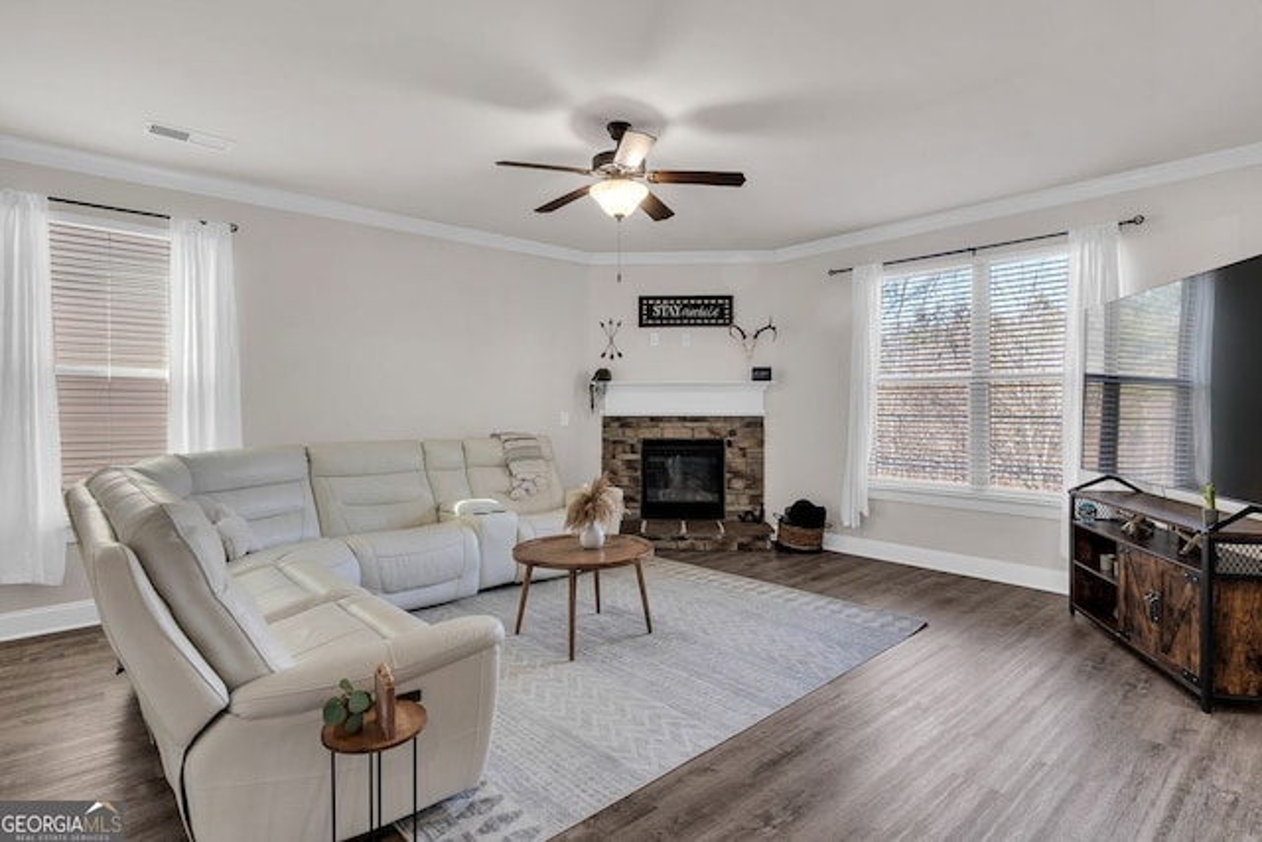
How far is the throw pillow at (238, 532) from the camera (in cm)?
349.4
